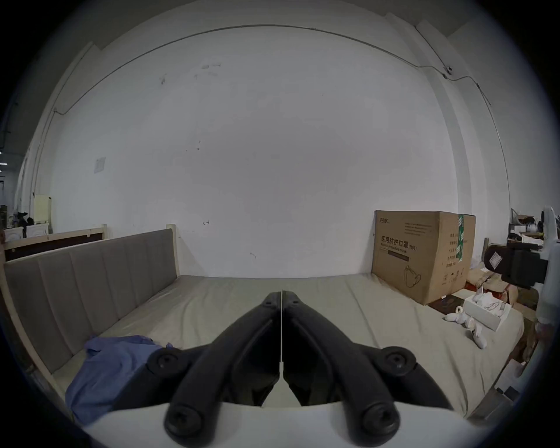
From the lens, point (x=234, y=319) is about 24.4 inches away.
The Euclidean distance from point (x=304, y=141) to point (x=394, y=167) measures 31.2 inches.
Measured from the camera, point (x=289, y=209) is 43.8 inches away.
From the lens, point (x=320, y=249) is about 45.0 inches away.
The estimated depth of point (x=346, y=265) from the camera is 45.8 inches.
